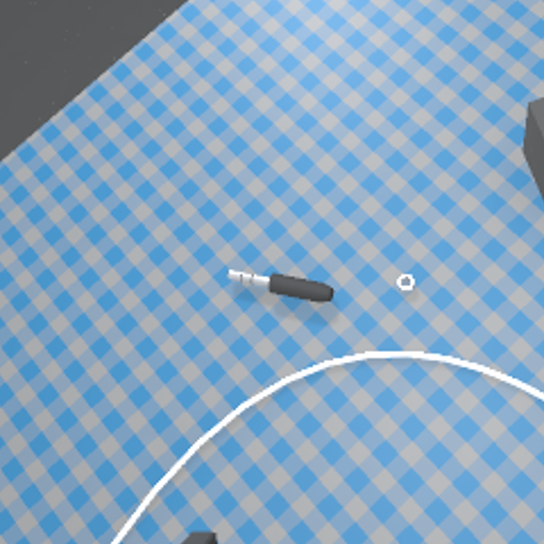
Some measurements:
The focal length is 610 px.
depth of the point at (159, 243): 44 centimeters.
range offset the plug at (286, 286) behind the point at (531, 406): 6 centimeters.
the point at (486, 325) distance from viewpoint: 35 centimeters.
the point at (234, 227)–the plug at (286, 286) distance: 6 centimeters.
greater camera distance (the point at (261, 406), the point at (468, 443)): The point at (261, 406).
